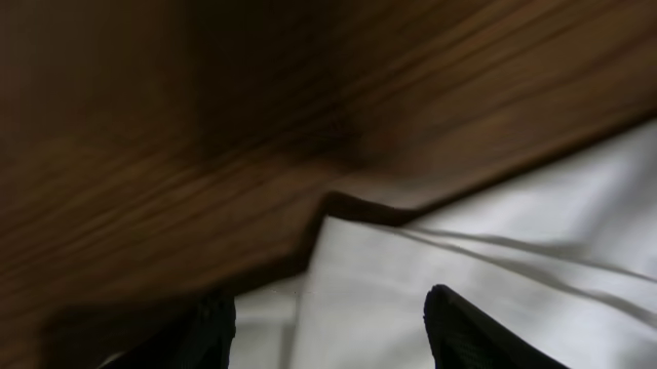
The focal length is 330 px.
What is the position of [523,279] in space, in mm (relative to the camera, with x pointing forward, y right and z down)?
(139, 80, 40)

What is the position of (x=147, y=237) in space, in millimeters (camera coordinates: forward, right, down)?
(149, -83, 24)

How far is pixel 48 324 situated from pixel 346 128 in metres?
0.177

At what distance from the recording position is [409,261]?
0.460ft

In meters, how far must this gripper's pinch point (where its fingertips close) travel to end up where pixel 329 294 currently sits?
0.052

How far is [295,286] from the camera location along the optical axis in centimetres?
14.8

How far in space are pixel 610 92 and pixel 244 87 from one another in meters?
0.136

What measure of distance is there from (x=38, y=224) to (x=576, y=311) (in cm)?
24.1

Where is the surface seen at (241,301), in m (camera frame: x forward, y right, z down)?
(0.152, -0.041, 0.054)

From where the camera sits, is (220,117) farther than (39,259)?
No

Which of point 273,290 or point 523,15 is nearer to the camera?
point 523,15

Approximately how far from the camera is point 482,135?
0.419 ft

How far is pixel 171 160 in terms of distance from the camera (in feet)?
0.456

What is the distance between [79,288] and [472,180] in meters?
0.186

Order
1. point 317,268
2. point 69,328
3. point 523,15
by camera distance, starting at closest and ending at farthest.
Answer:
point 523,15, point 317,268, point 69,328

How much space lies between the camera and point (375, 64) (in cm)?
12.4

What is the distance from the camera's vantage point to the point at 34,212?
15.0 centimetres

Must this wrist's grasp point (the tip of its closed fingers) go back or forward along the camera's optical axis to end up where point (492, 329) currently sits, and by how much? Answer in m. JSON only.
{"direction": "back", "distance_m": 0.029}

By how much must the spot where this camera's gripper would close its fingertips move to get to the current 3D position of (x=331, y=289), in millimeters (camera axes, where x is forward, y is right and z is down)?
(50, 1, 12)

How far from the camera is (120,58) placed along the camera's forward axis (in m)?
0.130

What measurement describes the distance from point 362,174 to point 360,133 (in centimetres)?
1.6

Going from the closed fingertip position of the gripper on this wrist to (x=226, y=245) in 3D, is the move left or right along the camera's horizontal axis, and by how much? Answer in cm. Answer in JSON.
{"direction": "left", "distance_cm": 4.5}

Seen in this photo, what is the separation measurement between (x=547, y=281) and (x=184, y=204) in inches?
6.20

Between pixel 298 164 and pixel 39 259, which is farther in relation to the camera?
pixel 39 259

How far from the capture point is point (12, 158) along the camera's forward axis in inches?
5.65

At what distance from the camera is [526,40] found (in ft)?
0.389

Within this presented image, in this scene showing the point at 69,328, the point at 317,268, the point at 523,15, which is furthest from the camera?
the point at 69,328
